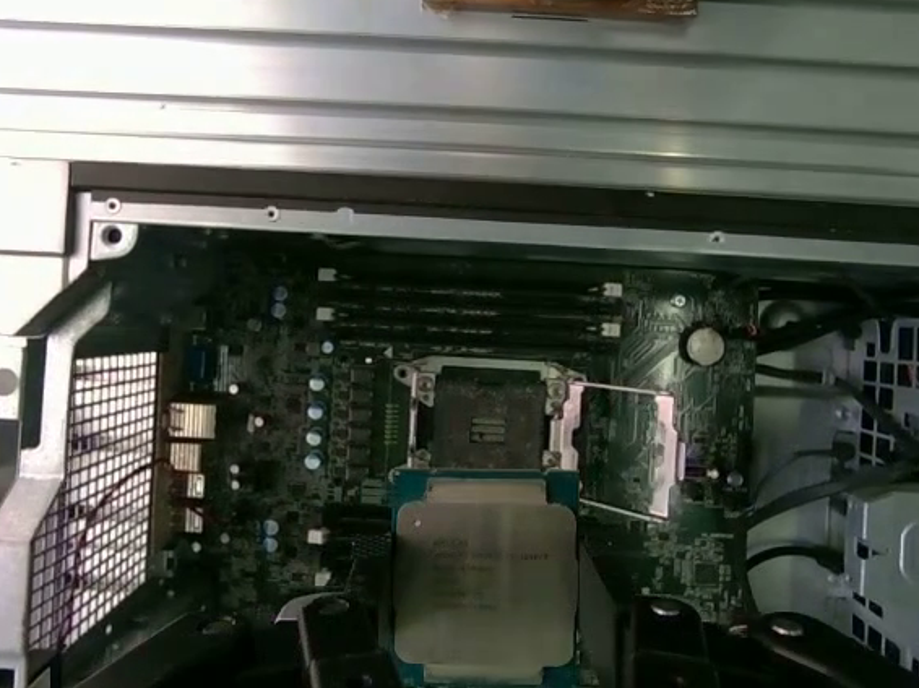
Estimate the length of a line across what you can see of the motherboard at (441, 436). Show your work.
True size ≈ 30.0 cm
Endpoints: (172, 422), (749, 453)
Size in pixels = √((749 - 172)² + (453 - 422)²) = 578 px
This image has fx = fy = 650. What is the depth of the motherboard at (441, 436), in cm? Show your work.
Distance = focal length × true size / size in pixels = 650 × 30.0 / 578 = 33.7 cm
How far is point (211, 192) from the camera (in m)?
0.198
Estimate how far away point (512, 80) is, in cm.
37.2
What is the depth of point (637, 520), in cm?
34.3
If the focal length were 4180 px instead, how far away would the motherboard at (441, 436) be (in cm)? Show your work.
Distance = focal length × true size / size in pixels = 4180 × 30.0 / 578 = 217.0 cm
